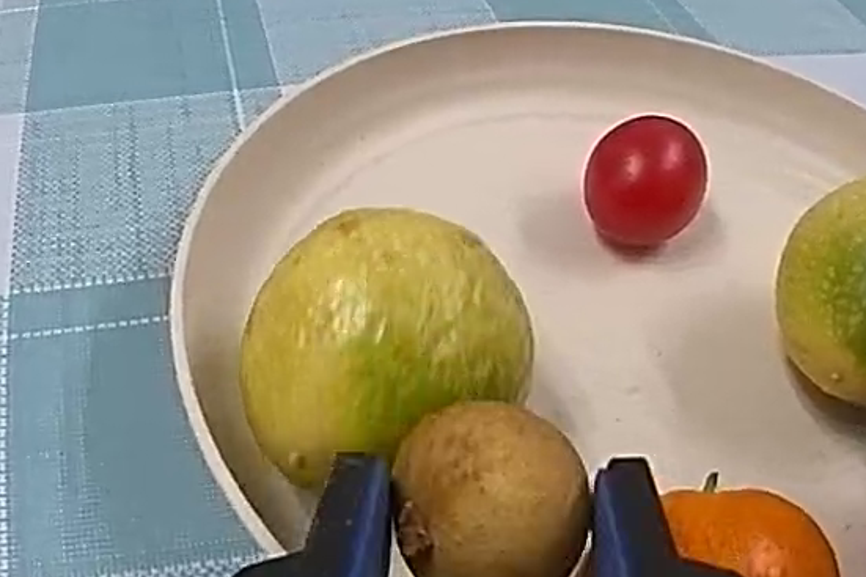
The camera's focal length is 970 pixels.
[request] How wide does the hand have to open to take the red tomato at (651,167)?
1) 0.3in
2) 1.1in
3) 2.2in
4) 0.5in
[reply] 2
